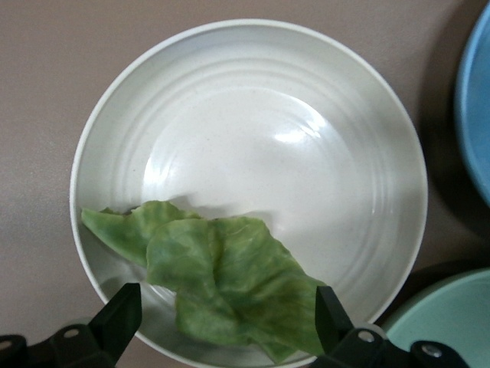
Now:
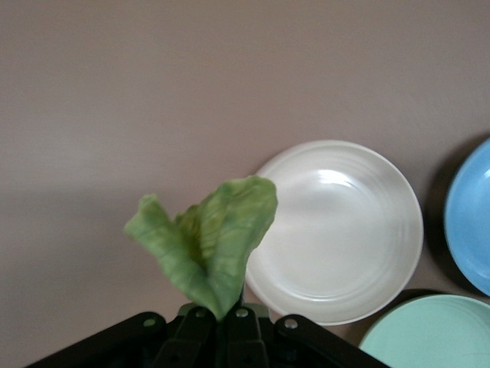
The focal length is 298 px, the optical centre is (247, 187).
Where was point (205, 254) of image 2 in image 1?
moved
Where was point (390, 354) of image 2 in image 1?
out of view
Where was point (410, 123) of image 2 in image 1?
out of view
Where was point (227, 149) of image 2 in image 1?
[36, 91]
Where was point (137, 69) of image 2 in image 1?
out of view
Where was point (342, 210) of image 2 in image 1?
[272, 158]
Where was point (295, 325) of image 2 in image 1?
on the gripper
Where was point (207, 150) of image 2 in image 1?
[0, 99]
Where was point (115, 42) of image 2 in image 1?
out of view
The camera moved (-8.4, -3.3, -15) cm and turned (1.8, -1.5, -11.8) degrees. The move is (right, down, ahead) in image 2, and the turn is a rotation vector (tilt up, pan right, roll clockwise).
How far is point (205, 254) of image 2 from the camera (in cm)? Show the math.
In image 1: it moved, so can't triangulate
Estimated depth ≈ 13.3 cm
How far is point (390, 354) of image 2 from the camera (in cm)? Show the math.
In image 1: out of view, so can't triangulate
Estimated depth ≈ 33.9 cm
